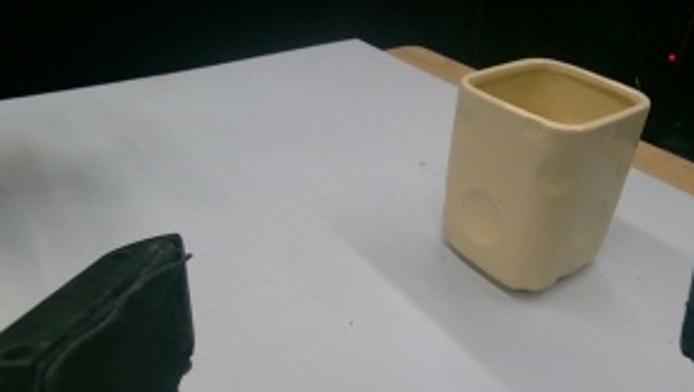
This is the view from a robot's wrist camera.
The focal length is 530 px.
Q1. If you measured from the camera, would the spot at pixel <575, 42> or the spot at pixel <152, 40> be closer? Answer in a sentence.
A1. The spot at pixel <152, 40> sits closer.

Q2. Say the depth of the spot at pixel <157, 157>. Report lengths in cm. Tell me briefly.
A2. About 43.3 cm.

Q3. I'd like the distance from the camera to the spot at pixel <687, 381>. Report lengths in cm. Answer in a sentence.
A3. It's 24.7 cm away.

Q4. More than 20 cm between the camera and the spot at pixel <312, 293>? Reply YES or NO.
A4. YES

